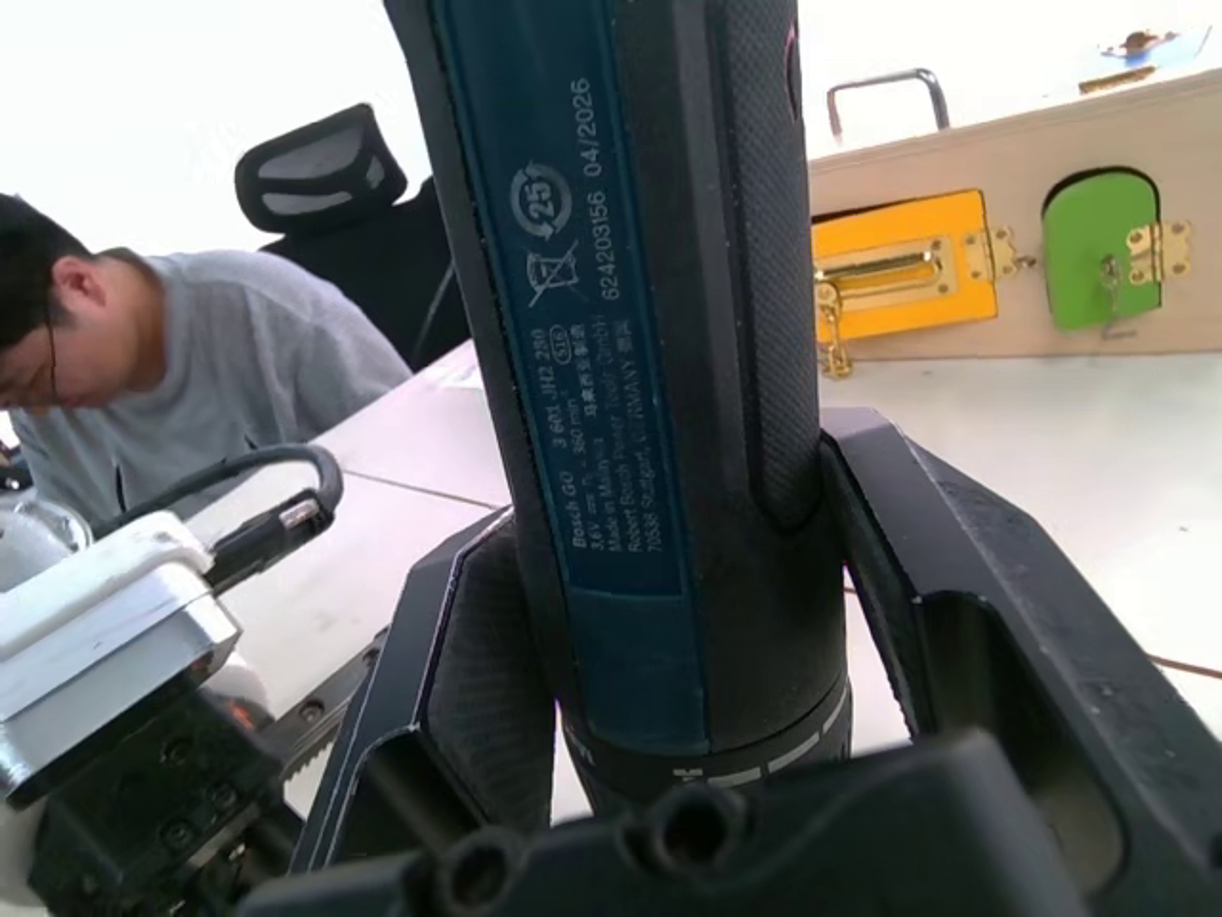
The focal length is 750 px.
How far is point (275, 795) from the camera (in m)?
0.138
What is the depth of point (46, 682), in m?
0.115
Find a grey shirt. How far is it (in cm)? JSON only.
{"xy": [273, 358], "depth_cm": 86.7}
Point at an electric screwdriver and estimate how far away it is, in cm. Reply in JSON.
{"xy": [617, 153], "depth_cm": 5.7}
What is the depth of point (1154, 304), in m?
0.338
